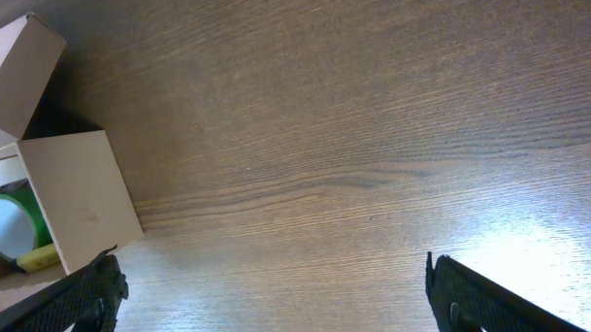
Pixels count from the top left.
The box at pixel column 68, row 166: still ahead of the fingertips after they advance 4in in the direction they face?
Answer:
Yes.
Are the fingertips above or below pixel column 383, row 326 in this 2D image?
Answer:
Above.
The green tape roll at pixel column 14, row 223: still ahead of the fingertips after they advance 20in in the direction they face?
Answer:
No.
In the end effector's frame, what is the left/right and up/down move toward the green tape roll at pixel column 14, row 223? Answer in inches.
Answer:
Left 12.3in / down 6.1in.
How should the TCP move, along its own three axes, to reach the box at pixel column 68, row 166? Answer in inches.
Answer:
Left 8.3in / down 2.7in / forward 8.1in.
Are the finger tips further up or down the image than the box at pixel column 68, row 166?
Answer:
Down.
